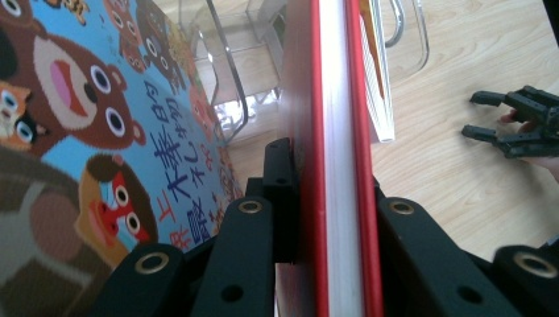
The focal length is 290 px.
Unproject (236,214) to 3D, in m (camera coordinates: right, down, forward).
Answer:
(-0.011, 0.014, 0.073)

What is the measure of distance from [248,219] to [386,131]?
0.18 meters

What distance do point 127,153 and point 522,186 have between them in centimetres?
59.0

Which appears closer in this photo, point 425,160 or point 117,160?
point 117,160

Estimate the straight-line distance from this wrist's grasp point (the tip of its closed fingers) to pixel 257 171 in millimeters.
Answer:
217

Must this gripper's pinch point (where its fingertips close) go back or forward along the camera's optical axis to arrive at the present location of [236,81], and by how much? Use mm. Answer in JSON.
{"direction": "forward", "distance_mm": 85}

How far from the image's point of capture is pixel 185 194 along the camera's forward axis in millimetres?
159

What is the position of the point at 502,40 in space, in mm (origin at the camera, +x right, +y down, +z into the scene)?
(388, -205, 493)

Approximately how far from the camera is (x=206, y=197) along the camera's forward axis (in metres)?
0.19

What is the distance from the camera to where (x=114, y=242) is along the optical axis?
0.09 metres

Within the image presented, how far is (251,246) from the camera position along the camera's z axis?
0.06 m

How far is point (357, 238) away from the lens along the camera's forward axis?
0.06 metres

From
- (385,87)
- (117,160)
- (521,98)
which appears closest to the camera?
(117,160)

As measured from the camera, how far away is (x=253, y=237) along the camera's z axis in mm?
64

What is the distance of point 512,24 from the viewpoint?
0.51 meters

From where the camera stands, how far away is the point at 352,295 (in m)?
0.06

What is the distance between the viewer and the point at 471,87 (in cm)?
45.6

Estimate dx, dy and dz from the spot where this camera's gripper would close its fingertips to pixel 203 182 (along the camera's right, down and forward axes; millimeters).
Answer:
(-62, 9, 85)

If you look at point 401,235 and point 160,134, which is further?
point 160,134

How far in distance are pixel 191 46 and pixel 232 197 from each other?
174 mm

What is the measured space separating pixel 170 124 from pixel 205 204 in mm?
54

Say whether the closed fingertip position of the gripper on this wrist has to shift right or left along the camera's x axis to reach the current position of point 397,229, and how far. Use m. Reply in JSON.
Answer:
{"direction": "right", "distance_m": 0.018}

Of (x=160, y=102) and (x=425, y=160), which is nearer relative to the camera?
(x=160, y=102)

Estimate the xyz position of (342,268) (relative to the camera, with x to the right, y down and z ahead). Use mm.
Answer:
(14, 24, 62)

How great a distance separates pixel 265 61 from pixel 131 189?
269mm

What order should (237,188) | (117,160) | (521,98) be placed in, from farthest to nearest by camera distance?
(521,98) > (237,188) > (117,160)

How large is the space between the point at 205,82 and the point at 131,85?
182 millimetres
